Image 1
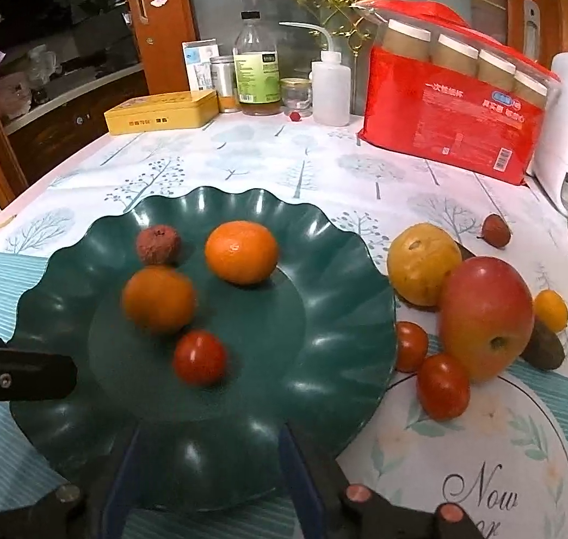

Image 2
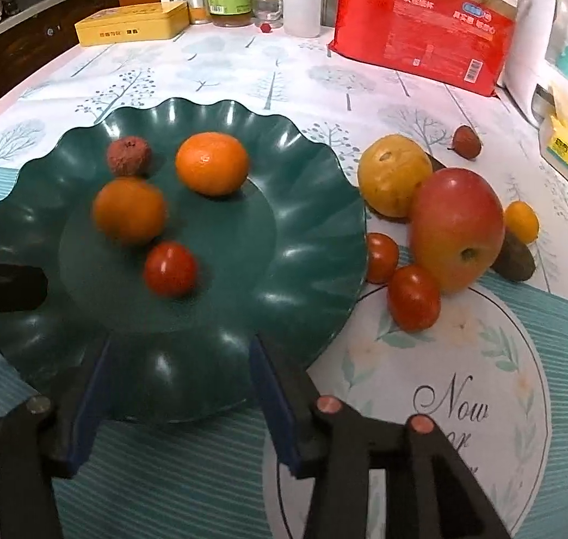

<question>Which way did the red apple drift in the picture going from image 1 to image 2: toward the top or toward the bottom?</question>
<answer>toward the top</answer>
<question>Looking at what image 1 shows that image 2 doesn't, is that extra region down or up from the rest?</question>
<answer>up</answer>
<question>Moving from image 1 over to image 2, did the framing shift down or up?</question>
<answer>down</answer>
